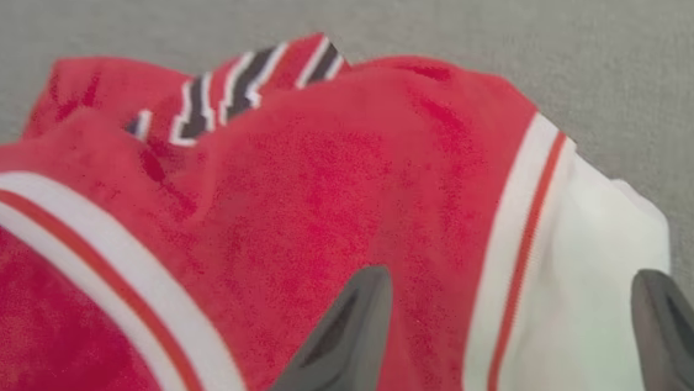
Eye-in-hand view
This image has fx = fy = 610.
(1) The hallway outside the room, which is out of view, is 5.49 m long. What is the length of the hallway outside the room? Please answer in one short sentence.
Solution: The hallway outside the room is 5.49 m long.
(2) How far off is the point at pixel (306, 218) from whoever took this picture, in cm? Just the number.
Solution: 16.9
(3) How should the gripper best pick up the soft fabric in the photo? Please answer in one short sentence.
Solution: It should pinch a raised fold gently and lift slowly to avoid snagging the material.
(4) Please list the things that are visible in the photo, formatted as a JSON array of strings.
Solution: ["red garment with striped trim and black-and-white markings", "white fabric", "grey surface", "two dark gripper fingers"]
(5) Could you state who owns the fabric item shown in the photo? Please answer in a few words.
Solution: The photo cannot show that.
